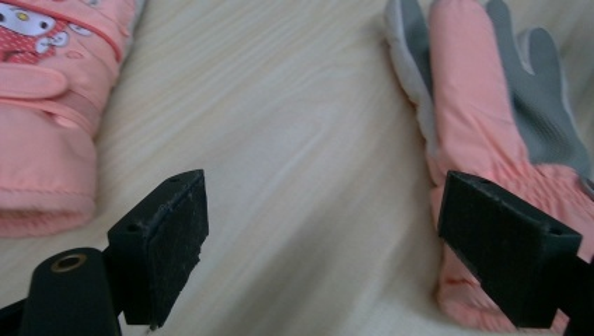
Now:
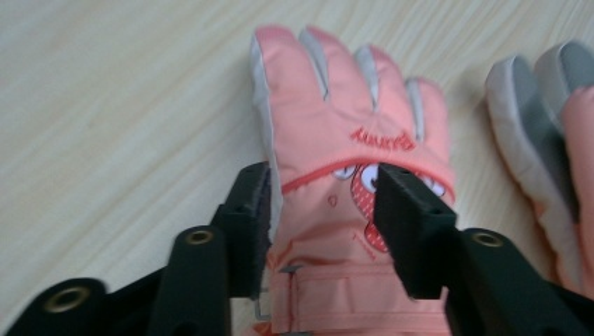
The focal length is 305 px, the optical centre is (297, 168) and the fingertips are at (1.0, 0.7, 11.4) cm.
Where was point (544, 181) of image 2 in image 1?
[416, 80]
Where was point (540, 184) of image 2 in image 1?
[414, 83]
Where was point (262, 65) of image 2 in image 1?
out of view
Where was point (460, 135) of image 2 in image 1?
[363, 59]
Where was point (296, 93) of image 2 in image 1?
out of view
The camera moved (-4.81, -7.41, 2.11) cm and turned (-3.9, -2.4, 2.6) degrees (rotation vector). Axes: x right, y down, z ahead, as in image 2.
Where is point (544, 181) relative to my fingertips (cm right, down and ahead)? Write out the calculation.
Same point in image 1: (416, 80)
Lens distortion: small
Corrected for the turn = (416, 80) rotated by (3.9, 2.4, -2.6) degrees = (429, 49)
Shift in y = 49 - 181 = -132 px
Pixels from centre = 49 - 168 = -119 px
Depth = (focal length · move down - pixels from centre · move ahead) / shift = (305 · (-7.41) - (-119) · 2.11) / (-132) = (-2260.05 - (-251.09)) / (-132) = -2008.96 / (-132) = 15.2 cm
Right of the camera ≈ 12.5 cm
Down from the camera ≈ 0.7 cm
From the fingertips = (right, down, depth) - fingertips = (12.5, 0.7, 15.2) - (1.0, 0.7, 11.4) = (11.5, 0.0, 3.8) cm
Between the fingers? no
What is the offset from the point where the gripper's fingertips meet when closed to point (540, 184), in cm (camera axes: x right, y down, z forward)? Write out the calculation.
Same point in image 1: (414, 83)
Lens distortion: small
Corrected for the turn = (414, 83) rotated by (3.9, 2.4, -2.6) degrees = (427, 53)
Shift in y = 53 - 184 = -131 px
Pixels from centre = 53 - 168 = -115 px
Depth = (focal length · move down - pixels from centre · move ahead) / shift = (305 · (-7.41) - (-115) · 2.11) / (-131) = (-2260.05 - (-242.65)) / (-131) = -2017.4 / (-131) = 15.4 cm
Right of the camera = (x - centre x) · depth / focal length = (540 - 297) · 15.4 / 305 = 12.3 cm
Down from the camera = (y - centre y) · depth / focal length = (184 - 168) · 15.4 / 305 = 0.8 cm
From the fingertips = (right, down, depth) - fingertips = (12.3, 0.8, 15.4) - (1.0, 0.7, 11.4) = (11.3, 0.1, 4.0) cm
Between the fingers? no
